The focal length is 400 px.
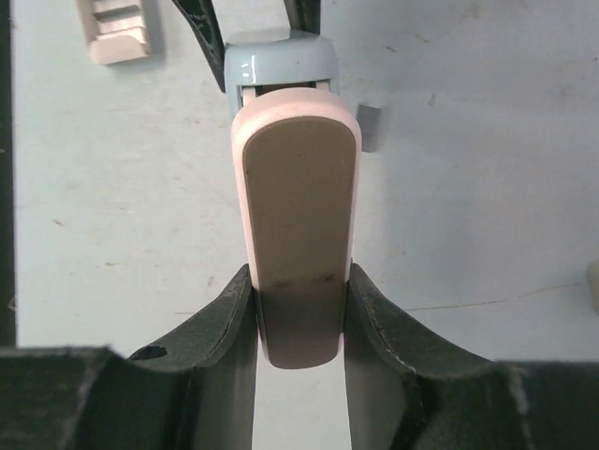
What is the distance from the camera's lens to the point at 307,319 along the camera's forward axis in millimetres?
127

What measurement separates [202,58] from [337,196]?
17.5cm

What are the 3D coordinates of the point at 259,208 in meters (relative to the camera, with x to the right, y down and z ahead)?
(-0.009, -0.004, 0.095)

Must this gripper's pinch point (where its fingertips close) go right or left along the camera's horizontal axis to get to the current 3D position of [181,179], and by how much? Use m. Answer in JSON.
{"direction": "left", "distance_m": 0.069}

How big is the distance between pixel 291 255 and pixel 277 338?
0.04 m

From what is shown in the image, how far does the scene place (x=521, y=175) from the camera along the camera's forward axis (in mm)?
229

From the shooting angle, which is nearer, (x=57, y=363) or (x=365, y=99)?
(x=57, y=363)

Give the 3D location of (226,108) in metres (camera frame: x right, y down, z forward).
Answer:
(-0.042, -0.067, 0.232)

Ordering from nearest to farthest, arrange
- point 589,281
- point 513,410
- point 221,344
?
point 513,410 < point 221,344 < point 589,281

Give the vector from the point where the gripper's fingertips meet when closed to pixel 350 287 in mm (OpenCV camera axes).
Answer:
(14, 1, -34)

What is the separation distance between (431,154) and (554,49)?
0.09m

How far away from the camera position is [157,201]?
0.23 metres

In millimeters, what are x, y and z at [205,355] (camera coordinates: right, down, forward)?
(-16, 23, 70)

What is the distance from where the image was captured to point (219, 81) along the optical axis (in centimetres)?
15.7

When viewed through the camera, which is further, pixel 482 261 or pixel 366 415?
pixel 482 261

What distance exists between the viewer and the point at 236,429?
0.258 ft

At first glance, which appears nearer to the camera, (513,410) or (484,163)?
(513,410)

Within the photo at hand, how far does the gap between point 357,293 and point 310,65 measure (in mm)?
59

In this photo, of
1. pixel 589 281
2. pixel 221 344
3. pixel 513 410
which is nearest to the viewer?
pixel 513 410

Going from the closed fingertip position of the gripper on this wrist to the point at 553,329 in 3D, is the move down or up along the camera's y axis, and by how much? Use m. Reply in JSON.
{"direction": "down", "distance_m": 0.044}

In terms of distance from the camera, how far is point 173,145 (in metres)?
0.23

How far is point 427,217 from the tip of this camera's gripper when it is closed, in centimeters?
11.1

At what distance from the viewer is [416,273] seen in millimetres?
231

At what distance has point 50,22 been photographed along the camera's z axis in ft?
0.77

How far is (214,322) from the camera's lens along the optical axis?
8.9 centimetres

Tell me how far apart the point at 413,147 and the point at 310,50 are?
15.1 cm

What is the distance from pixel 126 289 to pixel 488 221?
0.21 meters
